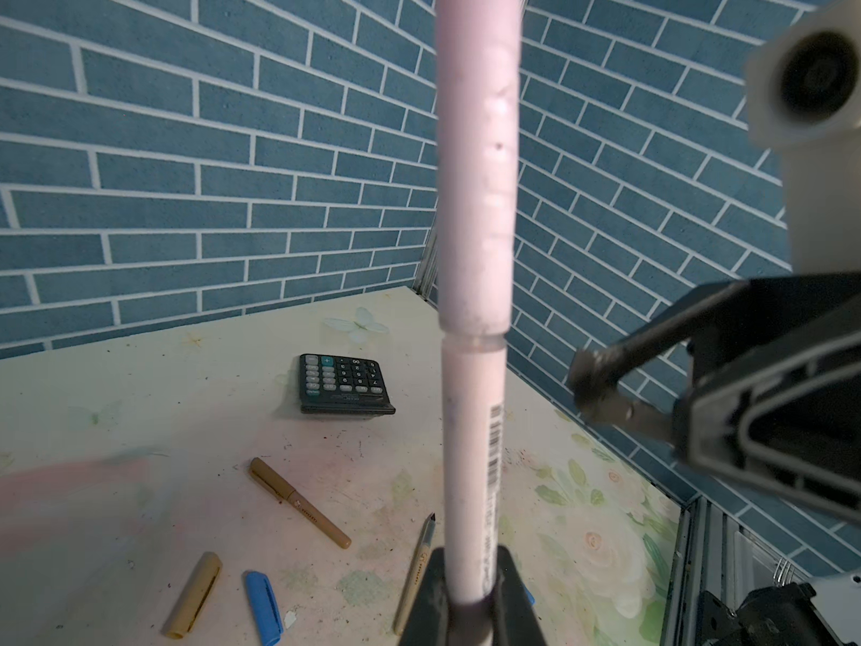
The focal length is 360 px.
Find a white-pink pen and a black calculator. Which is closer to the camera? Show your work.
White-pink pen: pixel (479, 25), depth ≈ 5.1 cm
Black calculator: pixel (343, 388), depth ≈ 50.8 cm
Comparison: 5.1 < 50.8
Closer to the camera: white-pink pen
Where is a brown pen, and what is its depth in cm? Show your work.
Pixel: (263, 474)
Edges: (251, 462), (345, 548)
Span in pixels = √((345 − 251)² + (548 − 462)²) = 127 px
Actual span ≈ 13.6 cm
Distance = focal length × actual span / span in pixels = 360 × 13.6 / 127 = 38.6 cm
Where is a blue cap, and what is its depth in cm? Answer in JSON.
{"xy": [256, 584], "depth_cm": 31.7}
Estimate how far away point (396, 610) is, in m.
0.351
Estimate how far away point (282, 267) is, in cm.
59.7
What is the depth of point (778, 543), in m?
0.630
